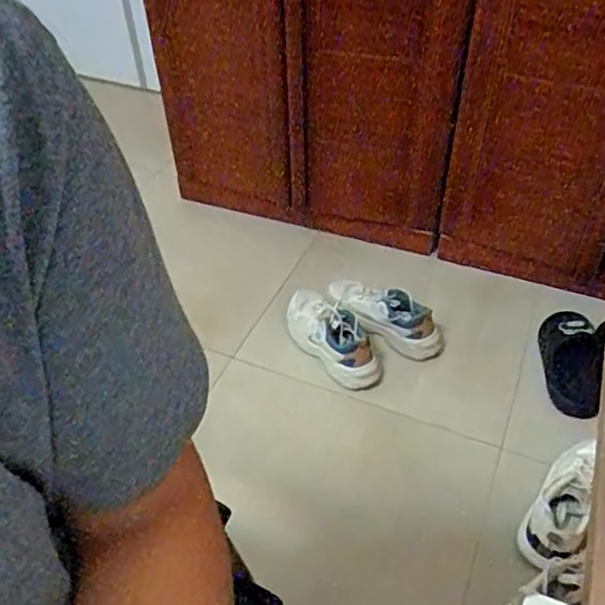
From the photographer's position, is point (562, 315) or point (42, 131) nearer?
point (42, 131)

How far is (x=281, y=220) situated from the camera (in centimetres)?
159.3

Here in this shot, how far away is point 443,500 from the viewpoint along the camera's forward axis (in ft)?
3.755

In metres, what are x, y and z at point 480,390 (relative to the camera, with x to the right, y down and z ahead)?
(0.381, 0.188, 1.295)

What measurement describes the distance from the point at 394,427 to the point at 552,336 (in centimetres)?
42.1

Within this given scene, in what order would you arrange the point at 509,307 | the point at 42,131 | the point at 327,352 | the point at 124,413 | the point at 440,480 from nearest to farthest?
the point at 42,131 < the point at 124,413 < the point at 440,480 < the point at 327,352 < the point at 509,307

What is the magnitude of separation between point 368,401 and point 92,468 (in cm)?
102.5

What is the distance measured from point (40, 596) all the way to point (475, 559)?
3.052ft

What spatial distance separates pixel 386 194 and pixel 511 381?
49.4cm

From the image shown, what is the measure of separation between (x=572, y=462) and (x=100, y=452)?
102.6 cm

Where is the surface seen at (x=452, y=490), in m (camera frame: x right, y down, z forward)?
(0.287, 0.360, 1.157)

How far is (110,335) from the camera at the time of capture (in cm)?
27.4

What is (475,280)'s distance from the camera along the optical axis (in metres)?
1.512

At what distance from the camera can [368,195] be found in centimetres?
134.9

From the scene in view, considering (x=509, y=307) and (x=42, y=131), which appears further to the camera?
(x=509, y=307)

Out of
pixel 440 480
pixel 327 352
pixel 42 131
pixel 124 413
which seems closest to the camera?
pixel 42 131

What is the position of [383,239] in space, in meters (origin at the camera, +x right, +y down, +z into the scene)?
(0.208, -0.162, 1.556)

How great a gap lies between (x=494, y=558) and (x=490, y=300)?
61.8cm

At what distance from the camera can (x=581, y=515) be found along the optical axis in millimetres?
1028

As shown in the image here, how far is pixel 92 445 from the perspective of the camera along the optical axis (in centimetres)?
29.0

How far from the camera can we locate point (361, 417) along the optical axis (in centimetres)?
127.0

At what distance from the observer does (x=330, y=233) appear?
1.627 meters

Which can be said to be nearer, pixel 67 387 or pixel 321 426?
pixel 67 387
